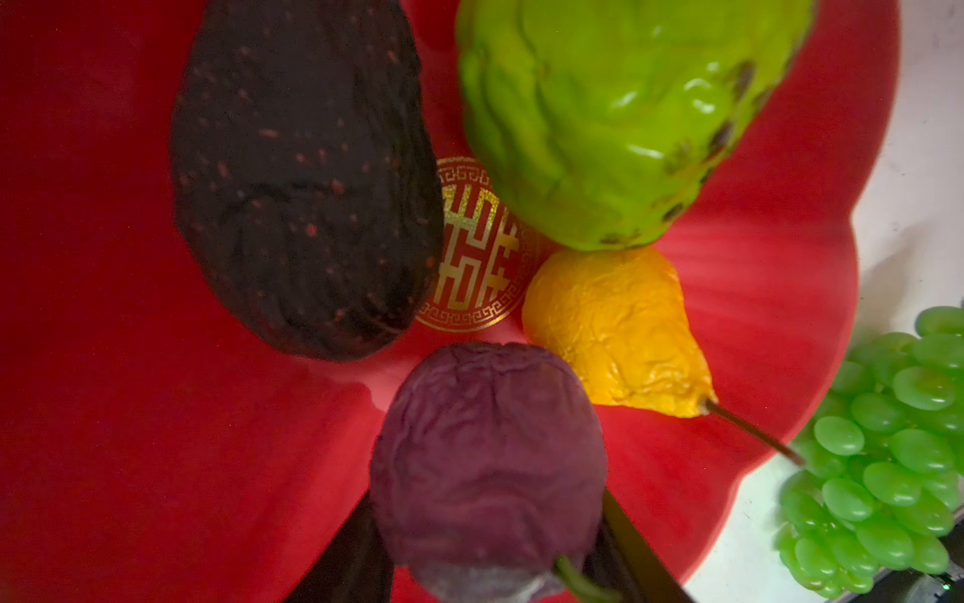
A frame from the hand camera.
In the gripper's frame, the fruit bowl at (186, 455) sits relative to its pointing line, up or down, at 0.8 cm up.
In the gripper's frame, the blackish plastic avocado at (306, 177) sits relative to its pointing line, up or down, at 7.8 cm up.
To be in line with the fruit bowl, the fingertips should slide 8.3 cm to the left.
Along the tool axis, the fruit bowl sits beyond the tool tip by 0.5 cm.
